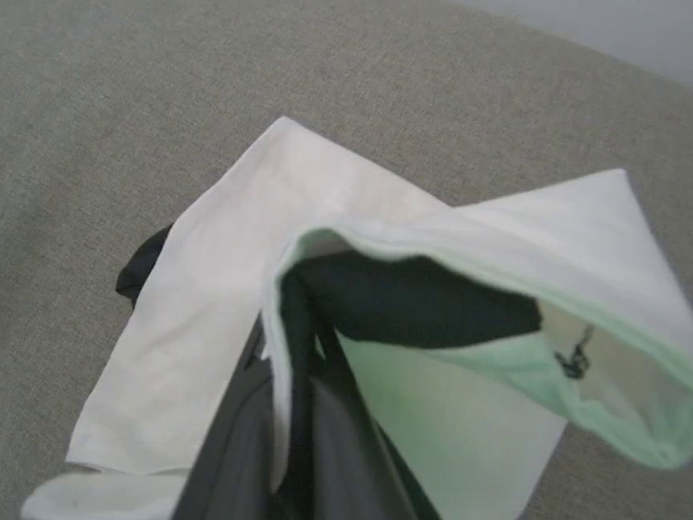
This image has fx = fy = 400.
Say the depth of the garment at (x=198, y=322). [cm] 20.0 cm
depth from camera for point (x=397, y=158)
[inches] 9.9 in
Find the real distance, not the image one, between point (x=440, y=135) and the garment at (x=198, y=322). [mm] 187 mm
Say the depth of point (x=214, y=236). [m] 0.217 m
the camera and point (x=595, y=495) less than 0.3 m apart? yes
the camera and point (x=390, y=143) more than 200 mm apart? yes
